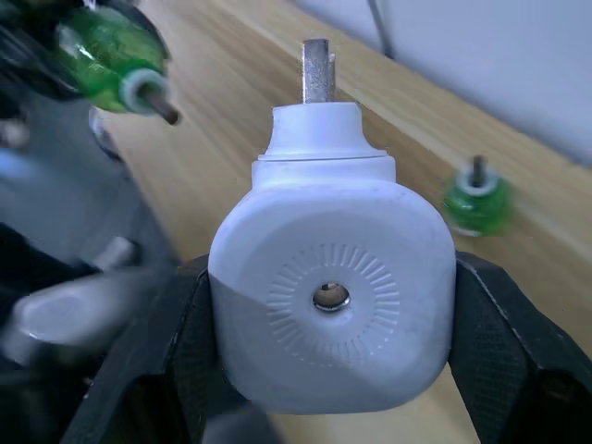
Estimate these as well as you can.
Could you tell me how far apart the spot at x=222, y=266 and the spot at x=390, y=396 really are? Roughly 4.9 cm in a straight line.
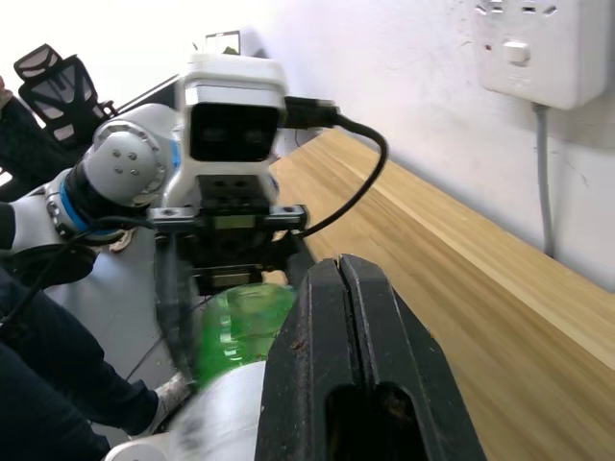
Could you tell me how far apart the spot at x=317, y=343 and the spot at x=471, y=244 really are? Roughly 36.3 cm in a straight line.
